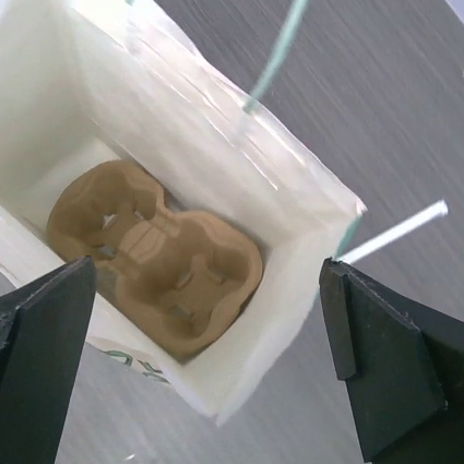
> Is the separation between the white strip and the tool tip below 200mm? Answer yes or no.
no
